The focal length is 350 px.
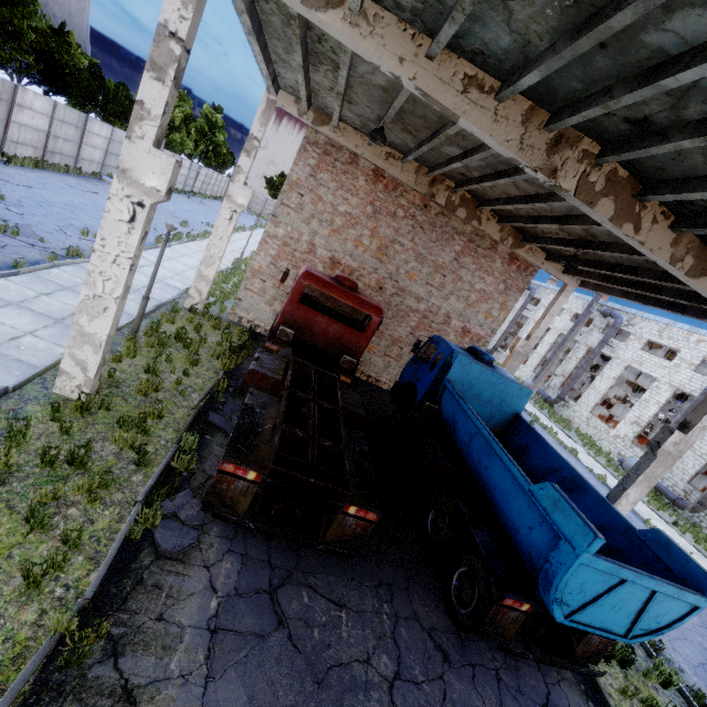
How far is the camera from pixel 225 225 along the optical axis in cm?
1241

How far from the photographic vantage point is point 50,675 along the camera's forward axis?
3.58 meters

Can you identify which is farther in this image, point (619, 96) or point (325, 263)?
point (325, 263)

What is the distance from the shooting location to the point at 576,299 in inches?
1512

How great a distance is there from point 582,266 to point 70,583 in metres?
14.6

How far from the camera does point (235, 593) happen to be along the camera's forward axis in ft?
16.9

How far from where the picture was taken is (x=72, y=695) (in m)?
3.54

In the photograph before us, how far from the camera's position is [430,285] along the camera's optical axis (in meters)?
14.6

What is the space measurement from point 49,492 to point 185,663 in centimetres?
308

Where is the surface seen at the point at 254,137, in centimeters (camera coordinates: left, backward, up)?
(323, -1154, 705)

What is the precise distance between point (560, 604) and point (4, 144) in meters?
29.1

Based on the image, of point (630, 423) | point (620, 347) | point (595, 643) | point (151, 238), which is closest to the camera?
point (595, 643)

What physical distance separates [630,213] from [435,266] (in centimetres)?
807

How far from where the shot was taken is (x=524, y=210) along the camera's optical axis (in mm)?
11211

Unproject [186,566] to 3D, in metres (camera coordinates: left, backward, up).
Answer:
(2.44, -5.14, -3.09)

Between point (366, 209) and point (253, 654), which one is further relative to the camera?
point (366, 209)

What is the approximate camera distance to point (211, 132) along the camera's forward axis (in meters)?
49.8

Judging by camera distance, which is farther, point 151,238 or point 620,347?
point 620,347

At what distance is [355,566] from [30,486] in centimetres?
533

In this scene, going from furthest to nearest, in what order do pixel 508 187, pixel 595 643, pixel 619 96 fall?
pixel 508 187, pixel 595 643, pixel 619 96

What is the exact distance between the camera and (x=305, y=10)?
16.9ft

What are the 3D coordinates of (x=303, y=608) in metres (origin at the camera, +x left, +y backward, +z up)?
(0.76, -5.36, -3.86)

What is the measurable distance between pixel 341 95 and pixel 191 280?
11.0 meters
